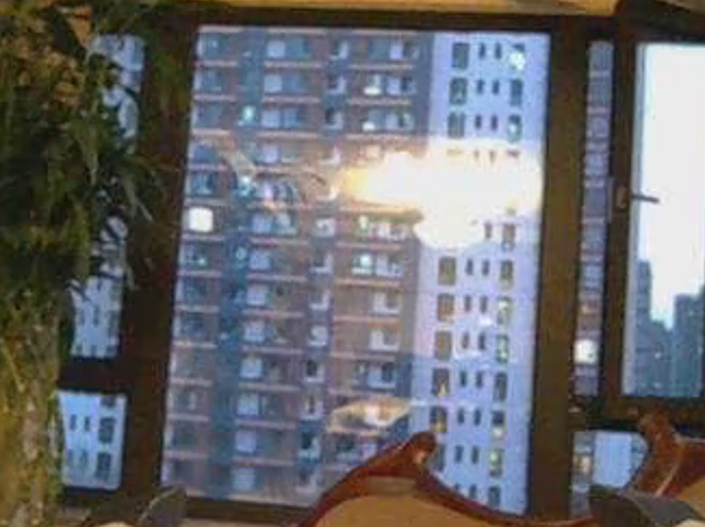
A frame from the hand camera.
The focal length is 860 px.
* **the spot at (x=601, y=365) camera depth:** 2.4 m.
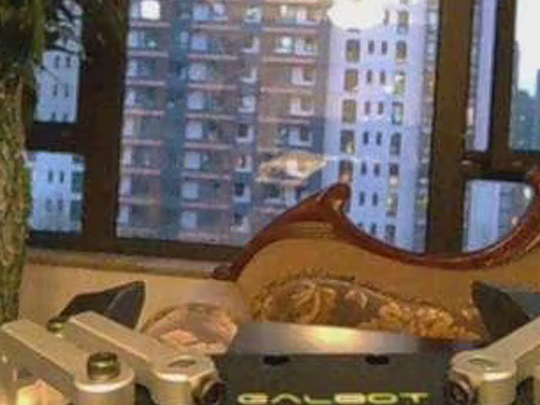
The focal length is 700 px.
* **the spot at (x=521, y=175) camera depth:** 2.4 m.
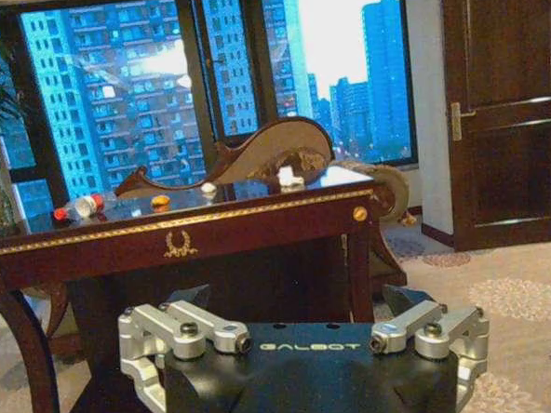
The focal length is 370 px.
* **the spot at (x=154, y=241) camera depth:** 0.9 m.
